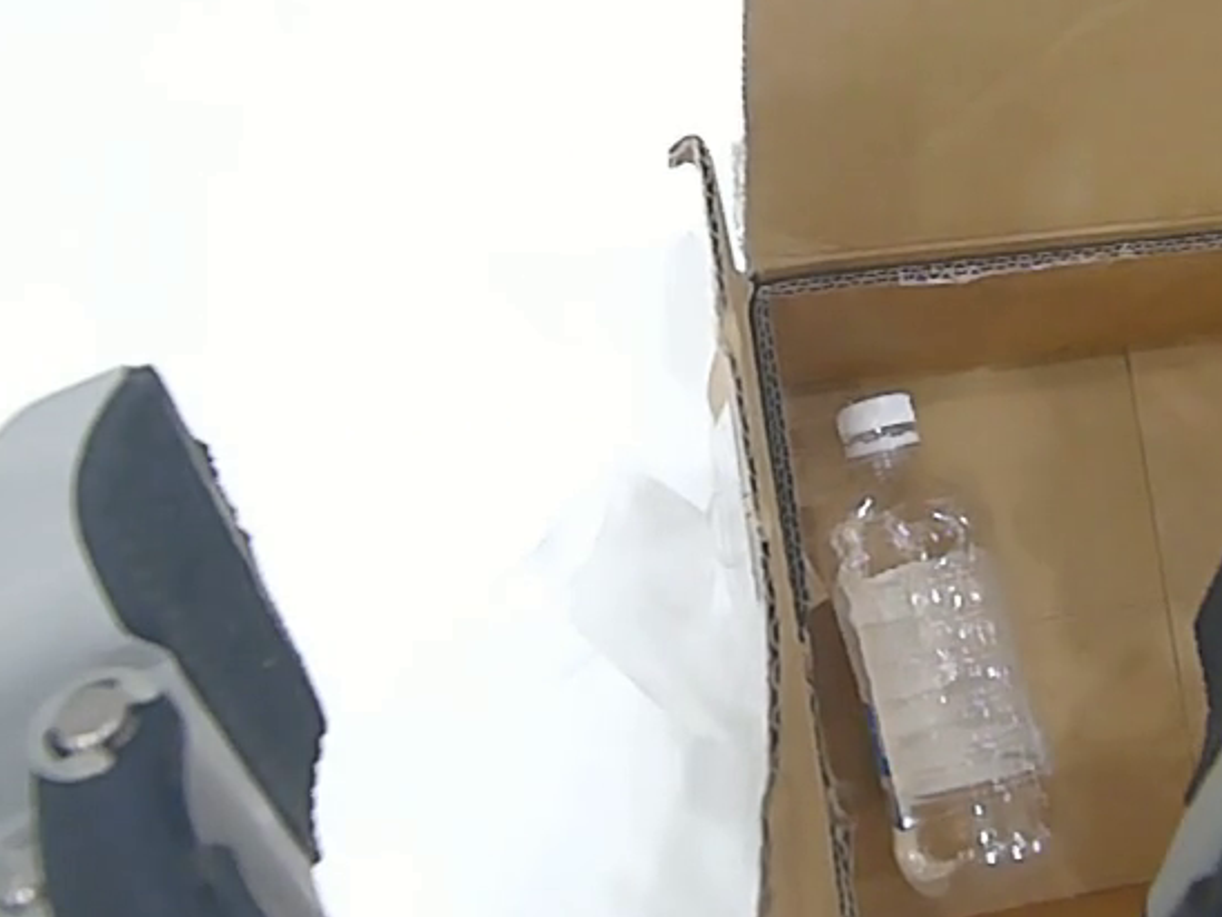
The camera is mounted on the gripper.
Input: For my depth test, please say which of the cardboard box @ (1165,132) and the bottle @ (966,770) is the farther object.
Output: bottle
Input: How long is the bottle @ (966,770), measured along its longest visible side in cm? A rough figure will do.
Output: 18
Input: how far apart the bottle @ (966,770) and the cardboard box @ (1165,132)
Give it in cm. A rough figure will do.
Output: 23
